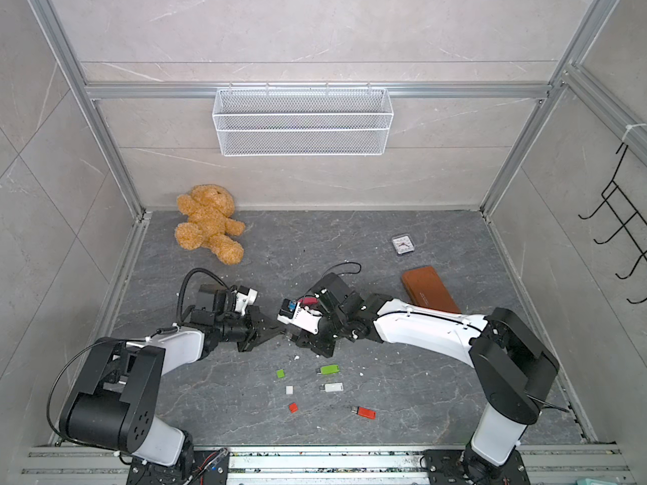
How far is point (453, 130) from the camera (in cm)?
104.7
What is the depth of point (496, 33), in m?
0.85
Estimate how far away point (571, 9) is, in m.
0.81
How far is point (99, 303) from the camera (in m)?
1.05
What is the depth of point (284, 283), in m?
1.05
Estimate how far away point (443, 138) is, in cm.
106.4
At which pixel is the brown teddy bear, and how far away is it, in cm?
(209, 208), 111.3 cm
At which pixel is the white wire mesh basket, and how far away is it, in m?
(240, 128), 0.954 m
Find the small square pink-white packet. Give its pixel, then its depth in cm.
(403, 244), 111.2 cm
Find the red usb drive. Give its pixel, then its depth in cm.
(366, 413), 82.1 cm
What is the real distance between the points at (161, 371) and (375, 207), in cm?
93.6
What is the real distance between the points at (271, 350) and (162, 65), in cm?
75.4
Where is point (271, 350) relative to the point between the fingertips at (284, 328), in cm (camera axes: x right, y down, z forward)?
-3.6, 6.7, 5.2
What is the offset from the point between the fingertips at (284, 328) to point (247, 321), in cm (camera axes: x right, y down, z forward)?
-7.9, -3.1, -5.9
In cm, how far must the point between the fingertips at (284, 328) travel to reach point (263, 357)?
10.4
